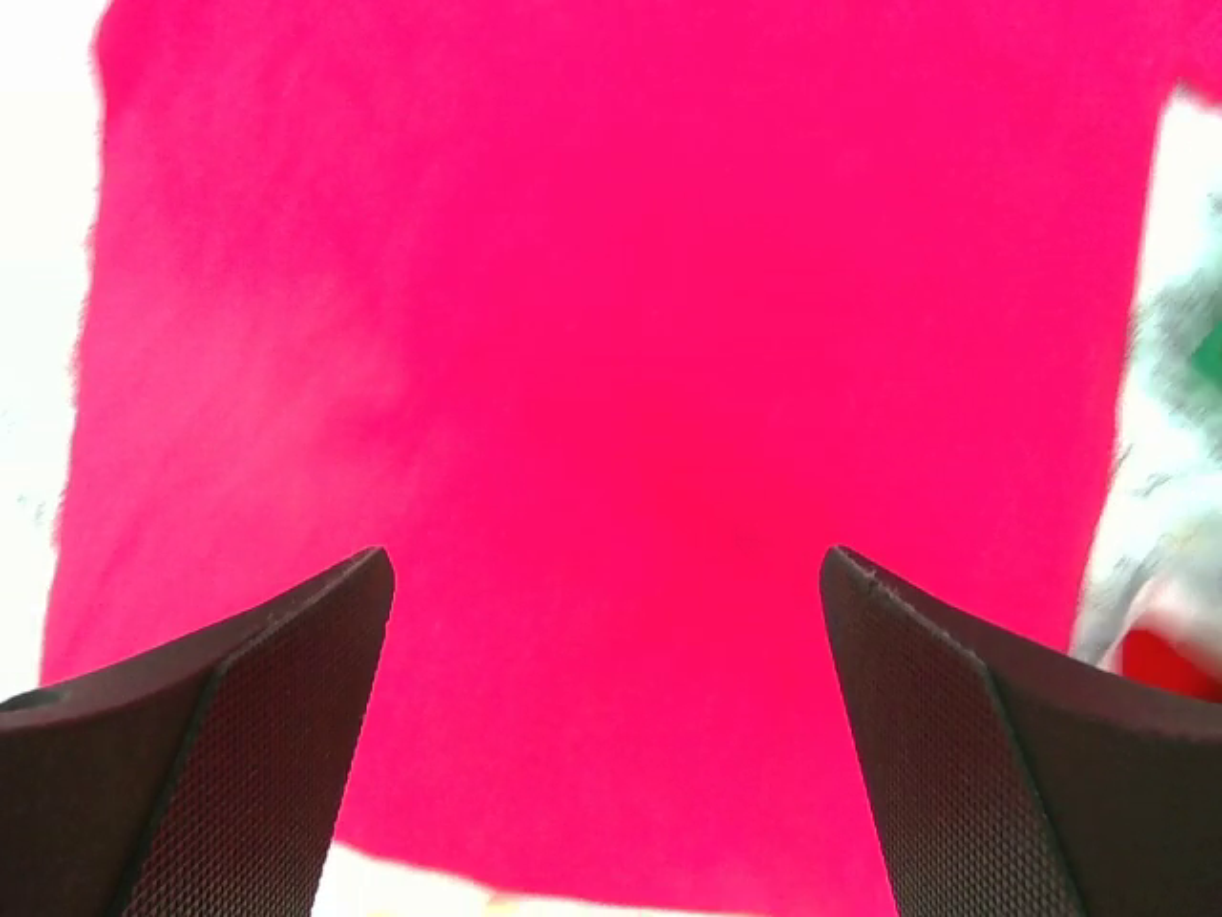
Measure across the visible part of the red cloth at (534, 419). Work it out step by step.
Actual span ≈ 45.4 cm
Opposite edges: (80, 381), (1106, 469)
Span in pixels = sqrt((1106 - 80)^2 + (469 - 381)^2) = 1030 px
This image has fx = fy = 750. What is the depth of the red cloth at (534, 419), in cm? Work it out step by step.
Depth = focal length * actual span / span in pixels = 750 * 45.4 / 1030 = 33.1 cm
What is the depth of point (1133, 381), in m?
0.281
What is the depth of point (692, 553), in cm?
30.9
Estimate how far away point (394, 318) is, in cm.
32.6
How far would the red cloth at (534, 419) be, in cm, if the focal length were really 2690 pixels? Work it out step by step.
Depth = focal length * actual span / span in pixels = 2690 * 45.4 / 1030 = 118.6 cm
